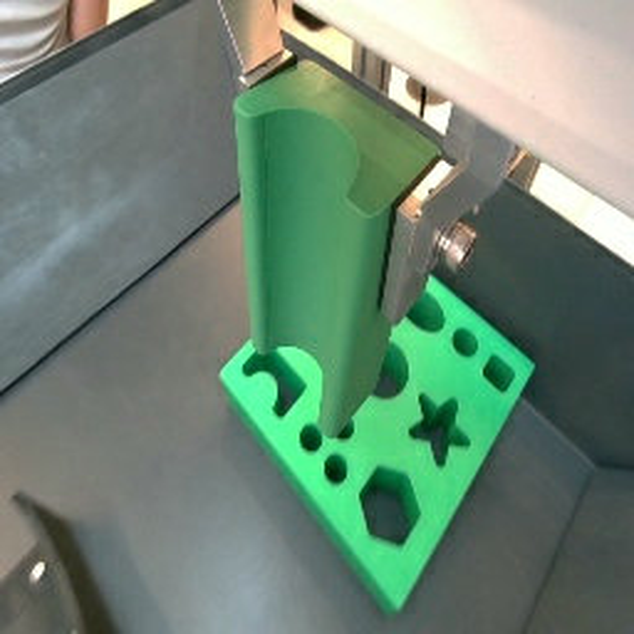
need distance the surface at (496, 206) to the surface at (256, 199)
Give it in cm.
Approx. 30.6 centimetres.
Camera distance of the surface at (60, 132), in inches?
Approx. 18.5 inches.
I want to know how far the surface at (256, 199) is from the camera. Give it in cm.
Approx. 14.3 centimetres.
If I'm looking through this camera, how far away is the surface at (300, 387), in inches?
Approx. 16.1 inches.
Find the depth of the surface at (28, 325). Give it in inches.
Approx. 17.9 inches.
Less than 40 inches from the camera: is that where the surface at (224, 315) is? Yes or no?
Yes.
